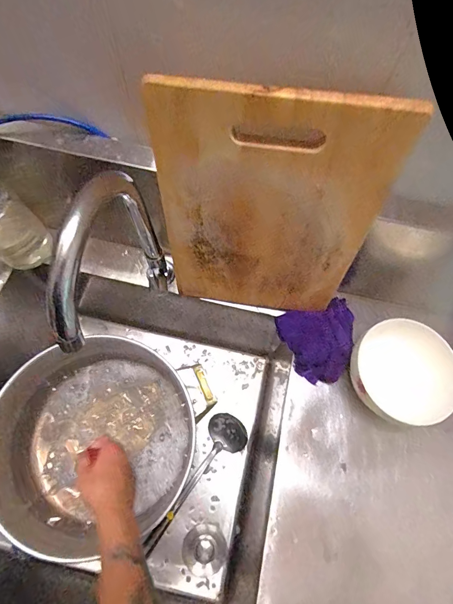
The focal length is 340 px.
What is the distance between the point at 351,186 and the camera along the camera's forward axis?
13.82 inches

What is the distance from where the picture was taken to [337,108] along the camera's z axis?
28.8 cm

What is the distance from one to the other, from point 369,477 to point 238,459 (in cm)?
31.3

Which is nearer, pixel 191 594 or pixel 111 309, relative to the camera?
pixel 191 594

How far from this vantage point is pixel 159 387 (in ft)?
2.533

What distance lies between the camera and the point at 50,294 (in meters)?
0.296

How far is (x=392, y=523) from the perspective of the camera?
1.591ft

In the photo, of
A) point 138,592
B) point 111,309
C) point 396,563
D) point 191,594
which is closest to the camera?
point 138,592

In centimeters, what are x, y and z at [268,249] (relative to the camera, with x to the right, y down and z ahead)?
(5.6, -7.0, 45.6)

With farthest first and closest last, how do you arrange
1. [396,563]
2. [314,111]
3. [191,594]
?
[191,594]
[396,563]
[314,111]

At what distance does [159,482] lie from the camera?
2.293 feet

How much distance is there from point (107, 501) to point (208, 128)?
18.68 inches

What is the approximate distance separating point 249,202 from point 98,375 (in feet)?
1.855

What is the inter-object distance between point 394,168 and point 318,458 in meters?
0.403

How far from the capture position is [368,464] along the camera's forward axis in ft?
1.678

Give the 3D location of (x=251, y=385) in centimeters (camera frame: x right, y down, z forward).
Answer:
(5.8, 19.7, 80.4)

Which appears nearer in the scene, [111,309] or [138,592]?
[138,592]

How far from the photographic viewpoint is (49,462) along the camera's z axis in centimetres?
70.5

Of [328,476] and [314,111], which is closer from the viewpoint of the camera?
[314,111]

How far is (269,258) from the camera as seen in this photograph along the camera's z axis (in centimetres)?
47.1

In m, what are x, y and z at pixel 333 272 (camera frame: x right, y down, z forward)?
(0.148, -0.041, 0.472)

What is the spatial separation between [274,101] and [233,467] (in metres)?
0.695

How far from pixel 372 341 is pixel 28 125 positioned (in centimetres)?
52.7
